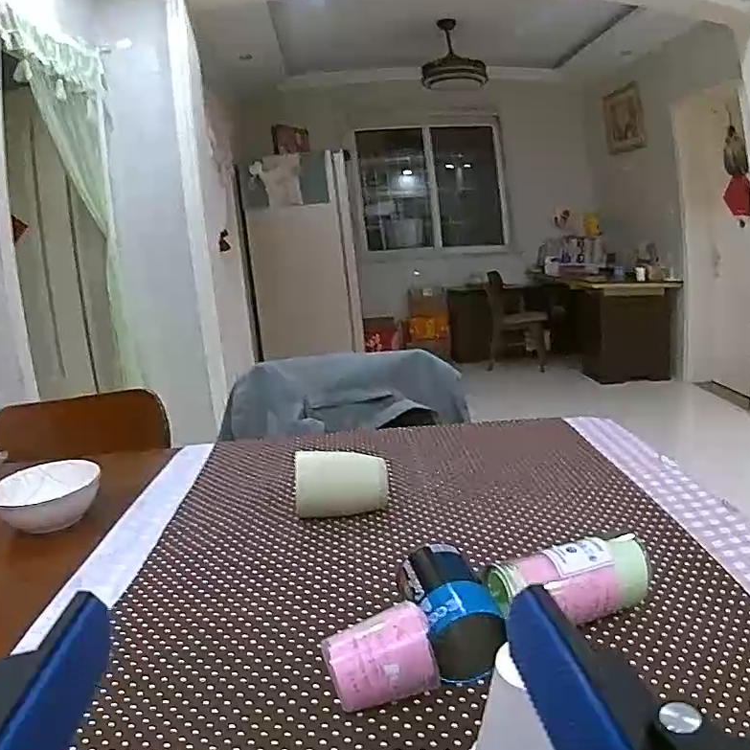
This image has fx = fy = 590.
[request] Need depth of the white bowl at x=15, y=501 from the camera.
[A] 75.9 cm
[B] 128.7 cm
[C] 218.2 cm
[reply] A
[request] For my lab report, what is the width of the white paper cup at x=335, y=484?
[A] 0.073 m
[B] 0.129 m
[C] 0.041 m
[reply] A
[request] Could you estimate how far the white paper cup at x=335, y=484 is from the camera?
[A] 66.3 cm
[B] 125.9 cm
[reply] A
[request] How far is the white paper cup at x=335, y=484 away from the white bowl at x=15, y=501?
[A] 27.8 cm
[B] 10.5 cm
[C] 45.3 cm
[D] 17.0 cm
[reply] C
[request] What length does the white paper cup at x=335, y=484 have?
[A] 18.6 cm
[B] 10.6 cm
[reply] B
